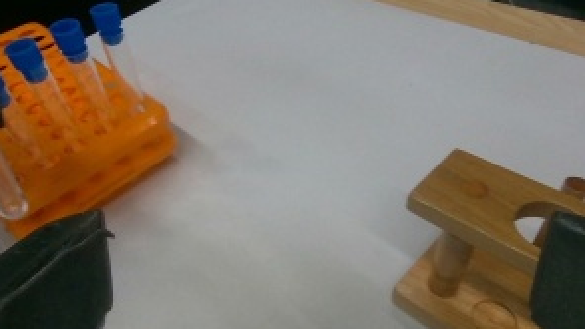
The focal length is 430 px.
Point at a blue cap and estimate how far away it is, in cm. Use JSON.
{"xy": [22, 50], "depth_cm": 22.3}
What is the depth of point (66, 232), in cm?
7.5
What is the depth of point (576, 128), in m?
0.295
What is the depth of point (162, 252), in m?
0.273
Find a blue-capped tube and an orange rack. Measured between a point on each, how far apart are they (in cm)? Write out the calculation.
Blue-capped tube: at (66, 32), depth ≈ 23.1 cm
Orange rack: at (70, 186), depth ≈ 26.8 cm
Offset in the image plane ≈ 8.2 cm
Depth offset = 26.8 - 23.1 = 3.7 cm
Straight-line distance = √(offset in the image plane² + depth offset²) = √(8.2² + 3.7²) = 9.0 cm
